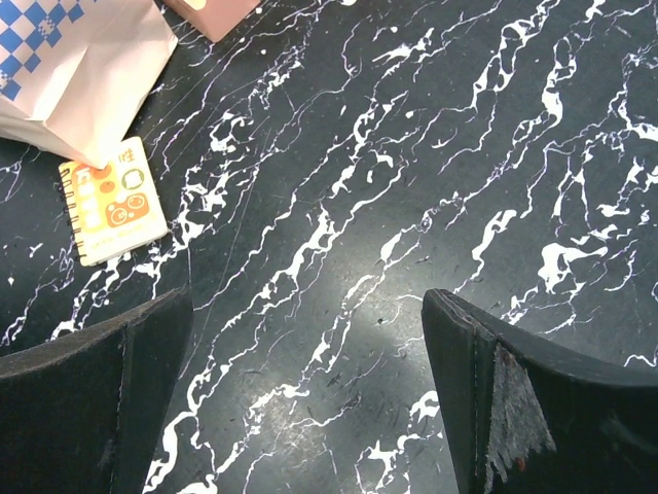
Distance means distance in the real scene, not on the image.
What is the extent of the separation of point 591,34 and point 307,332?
0.361 metres

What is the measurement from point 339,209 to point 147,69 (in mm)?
229

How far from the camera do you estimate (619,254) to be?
313mm

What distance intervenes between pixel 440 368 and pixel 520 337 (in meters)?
0.039

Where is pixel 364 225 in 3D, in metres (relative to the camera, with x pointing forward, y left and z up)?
(0.340, -0.029, 0.021)

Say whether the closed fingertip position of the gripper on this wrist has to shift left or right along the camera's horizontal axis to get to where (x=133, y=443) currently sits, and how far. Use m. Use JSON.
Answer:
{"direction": "left", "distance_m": 0.042}

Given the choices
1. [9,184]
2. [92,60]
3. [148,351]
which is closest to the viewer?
[148,351]

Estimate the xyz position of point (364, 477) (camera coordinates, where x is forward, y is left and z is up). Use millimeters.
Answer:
(299, -26, -168)

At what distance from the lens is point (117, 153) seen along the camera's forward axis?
0.371 metres

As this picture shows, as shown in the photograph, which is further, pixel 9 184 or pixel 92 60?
pixel 9 184

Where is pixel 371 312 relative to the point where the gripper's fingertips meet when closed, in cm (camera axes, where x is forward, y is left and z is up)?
(17.5, -4.2, -3.2)

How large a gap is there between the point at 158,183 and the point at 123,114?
72 mm

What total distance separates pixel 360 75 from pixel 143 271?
263 millimetres

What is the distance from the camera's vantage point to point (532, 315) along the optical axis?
1.018ft

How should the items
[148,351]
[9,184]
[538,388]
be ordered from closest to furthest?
[538,388]
[148,351]
[9,184]

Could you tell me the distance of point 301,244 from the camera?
343 mm

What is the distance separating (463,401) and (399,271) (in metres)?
0.221

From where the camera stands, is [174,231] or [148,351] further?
[174,231]

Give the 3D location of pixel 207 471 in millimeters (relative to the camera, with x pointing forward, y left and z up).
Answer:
(311, 95, -172)

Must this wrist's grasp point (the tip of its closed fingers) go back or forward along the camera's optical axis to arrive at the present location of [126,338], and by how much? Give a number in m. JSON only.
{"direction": "back", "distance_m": 0.051}

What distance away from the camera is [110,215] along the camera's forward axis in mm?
355

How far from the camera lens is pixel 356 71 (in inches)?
14.69

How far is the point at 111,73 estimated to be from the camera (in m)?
0.348

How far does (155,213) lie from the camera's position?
0.352m

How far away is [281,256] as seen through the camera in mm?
342

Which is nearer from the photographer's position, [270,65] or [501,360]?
[501,360]

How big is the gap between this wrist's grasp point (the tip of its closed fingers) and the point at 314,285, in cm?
18.5
